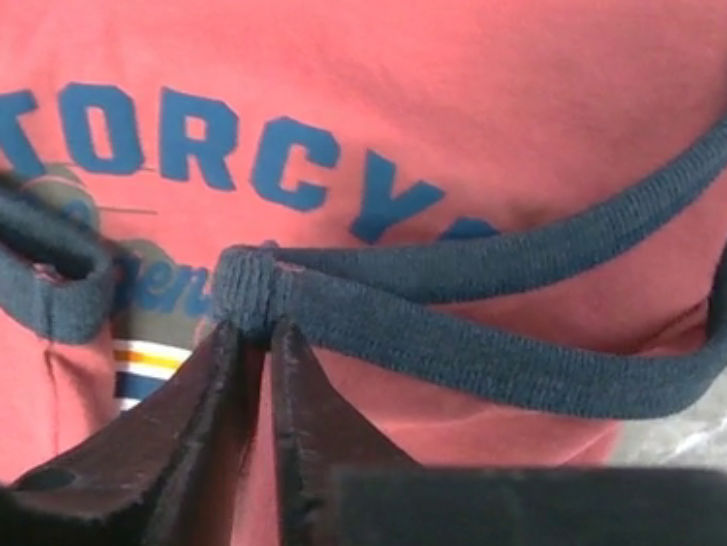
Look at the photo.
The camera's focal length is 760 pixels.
(1) What is the true 3D distance from the point at (615, 202) to the point at (673, 155)?
A: 4 centimeters
B: 2 centimeters
C: 18 centimeters
D: 8 centimeters
Solution: B
(2) How far away does the point at (673, 155) sit from the point where this was shot?
A: 38 centimeters
B: 18 centimeters
Solution: B
(3) Report the depth value at the point at (720, 337).
A: 18 centimeters
B: 68 centimeters
C: 35 centimeters
Solution: A
(4) Does the point at (175, 541) appear deeper in the image than the point at (499, 161)?
A: Yes
B: No
Solution: B
(5) How far is the point at (572, 16) from me, looking through this camera?
A: 17 centimeters
B: 27 centimeters
Solution: A
(6) Camera-to-point at (375, 299) range?
A: 110 centimeters
B: 17 centimeters
C: 59 centimeters
D: 31 centimeters
Solution: B
